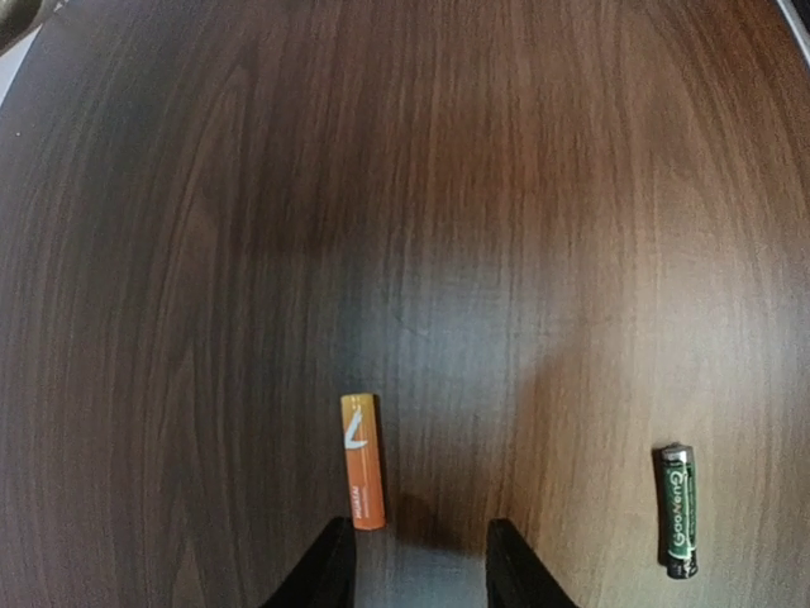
<question>farther from camera: the table @ (505, 191) or the dark battery @ (679, 512)?
A: the dark battery B: the table</question>
<answer>B: the table</answer>
<question>Let me know the depth of the orange battery @ (362, 461).
A: 19.9 centimetres B: 31.8 centimetres C: 12.5 centimetres D: 50.7 centimetres</question>
<answer>C: 12.5 centimetres</answer>
<question>How much jaw opening does the orange battery @ (362, 461) require?
A: 1.1 centimetres B: 2.4 centimetres</question>
<answer>A: 1.1 centimetres</answer>
<question>Can you estimate how far the orange battery @ (362, 461) is from the table @ (505, 191)?
A: 2.1 centimetres B: 9.8 centimetres C: 21.4 centimetres D: 4.5 centimetres</question>
<answer>B: 9.8 centimetres</answer>
